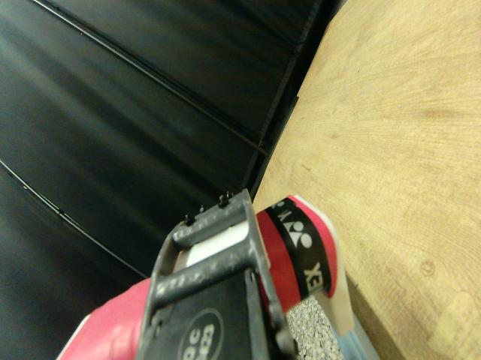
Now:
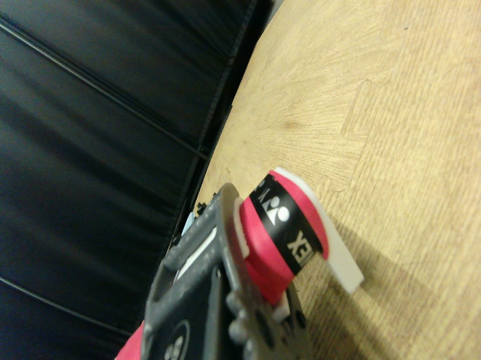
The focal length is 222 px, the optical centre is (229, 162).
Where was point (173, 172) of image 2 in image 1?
[233, 167]
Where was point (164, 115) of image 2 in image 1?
[225, 108]
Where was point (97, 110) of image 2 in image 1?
[162, 104]
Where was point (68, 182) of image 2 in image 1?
[135, 173]
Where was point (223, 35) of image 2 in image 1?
[291, 20]
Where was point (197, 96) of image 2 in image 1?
[259, 87]
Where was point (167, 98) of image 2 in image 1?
[229, 91]
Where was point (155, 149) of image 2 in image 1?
[215, 143]
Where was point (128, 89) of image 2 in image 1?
[191, 83]
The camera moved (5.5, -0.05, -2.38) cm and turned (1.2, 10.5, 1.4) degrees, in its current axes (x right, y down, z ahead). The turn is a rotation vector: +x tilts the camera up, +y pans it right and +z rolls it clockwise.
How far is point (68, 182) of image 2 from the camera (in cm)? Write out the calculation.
Match in image 1: (135, 173)
Lens distortion: small
Without the rotation = (135, 173) rotated by (-1.2, -10.5, -1.4) degrees = (83, 182)
Parallax in x = 83 - 68 = 15 px
Pixels from centre = 83 - 229 = -146 px
Depth = (focal length · move right - pixels from centre · move ahead) / parallax = (222 · 5.5 - (-146) · (-2.38)) / 15 = (1221 - 347.48) / 15 = 873.52 / 15 = 58.2 cm
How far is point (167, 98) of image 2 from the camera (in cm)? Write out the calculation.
Match in image 1: (229, 91)
Lens distortion: small
Without the rotation = (229, 91) rotated by (-1.2, -10.5, -1.4) degrees = (186, 95)
Parallax in x = 186 - 167 = 19 px
Pixels from centre = 186 - 229 = -43 px
Depth = (focal length · move right - pixels from centre · move ahead) / parallax = (222 · 5.5 - (-43) · (-2.38)) / 19 = (1221 - 102.34) / 19 = 1118.66 / 19 = 58.9 cm
